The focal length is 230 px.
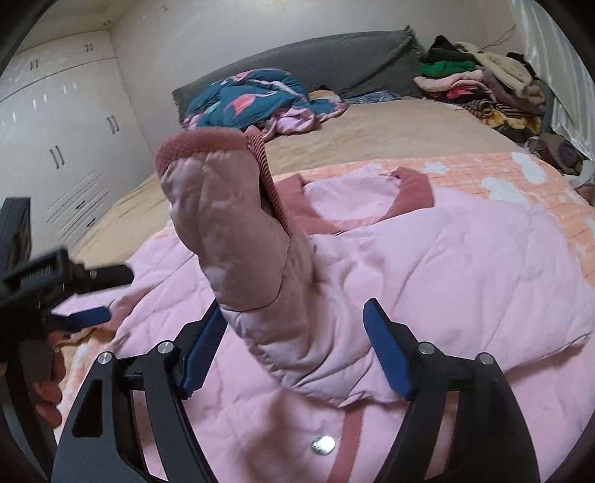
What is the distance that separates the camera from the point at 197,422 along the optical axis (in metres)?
0.121

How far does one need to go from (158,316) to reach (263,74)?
1.342 meters

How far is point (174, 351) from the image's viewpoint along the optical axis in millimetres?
66

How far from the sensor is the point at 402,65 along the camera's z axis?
1.176 m

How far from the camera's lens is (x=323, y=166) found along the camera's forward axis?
51.2cm

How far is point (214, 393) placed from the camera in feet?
0.467

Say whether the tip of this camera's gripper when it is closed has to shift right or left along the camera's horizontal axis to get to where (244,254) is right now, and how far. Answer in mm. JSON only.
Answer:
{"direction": "left", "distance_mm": 21}

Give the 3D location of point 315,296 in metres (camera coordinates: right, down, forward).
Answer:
(0.011, 0.031, 0.131)

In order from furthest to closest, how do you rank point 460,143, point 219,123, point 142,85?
point 142,85
point 219,123
point 460,143

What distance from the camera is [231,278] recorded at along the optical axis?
85 millimetres

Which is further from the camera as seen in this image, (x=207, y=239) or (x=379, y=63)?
(x=379, y=63)

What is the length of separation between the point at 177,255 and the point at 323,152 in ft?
1.555

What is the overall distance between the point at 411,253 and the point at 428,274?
0.070 feet

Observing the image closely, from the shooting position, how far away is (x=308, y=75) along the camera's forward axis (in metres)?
1.392

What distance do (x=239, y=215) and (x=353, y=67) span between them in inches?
72.13

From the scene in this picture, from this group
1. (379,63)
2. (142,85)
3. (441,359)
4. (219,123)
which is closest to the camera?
(441,359)

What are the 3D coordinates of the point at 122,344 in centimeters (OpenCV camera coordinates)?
(-20.5, 11.9, 19.1)

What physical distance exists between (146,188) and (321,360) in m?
1.268

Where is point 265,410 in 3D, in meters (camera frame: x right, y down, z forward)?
(-0.022, 0.116, 0.127)

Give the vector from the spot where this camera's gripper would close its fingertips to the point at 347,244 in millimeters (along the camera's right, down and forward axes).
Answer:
(38, -36, 45)

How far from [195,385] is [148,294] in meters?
0.242

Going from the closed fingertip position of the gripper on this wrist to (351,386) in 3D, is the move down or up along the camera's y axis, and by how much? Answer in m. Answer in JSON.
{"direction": "down", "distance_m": 0.041}

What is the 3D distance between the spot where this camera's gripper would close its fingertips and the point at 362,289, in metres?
0.044

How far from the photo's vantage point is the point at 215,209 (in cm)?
7.3

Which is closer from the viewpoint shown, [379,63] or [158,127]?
[379,63]

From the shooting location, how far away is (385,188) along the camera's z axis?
0.302m

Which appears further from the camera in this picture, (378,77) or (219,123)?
(378,77)
